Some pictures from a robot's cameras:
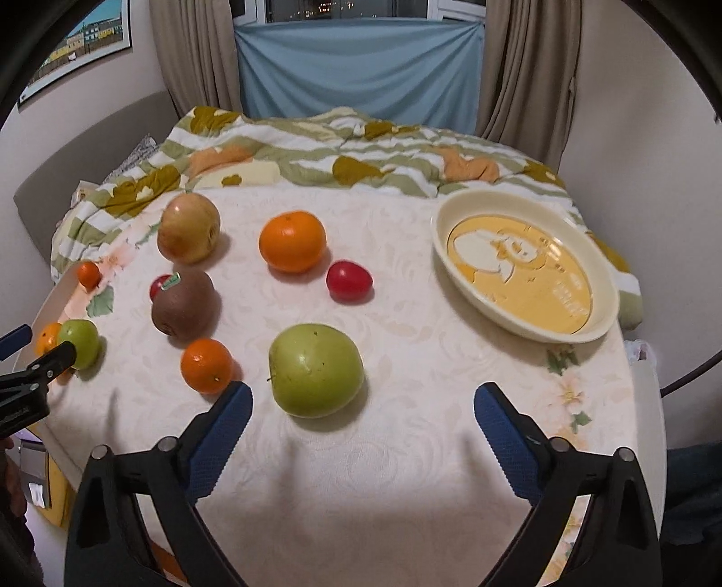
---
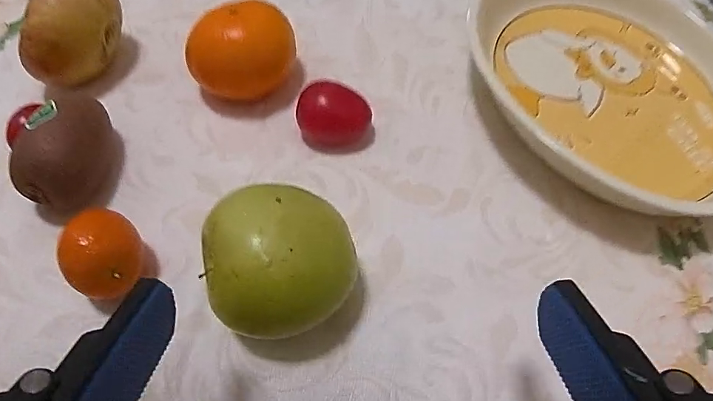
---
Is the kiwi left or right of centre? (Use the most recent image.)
left

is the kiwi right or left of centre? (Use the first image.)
left

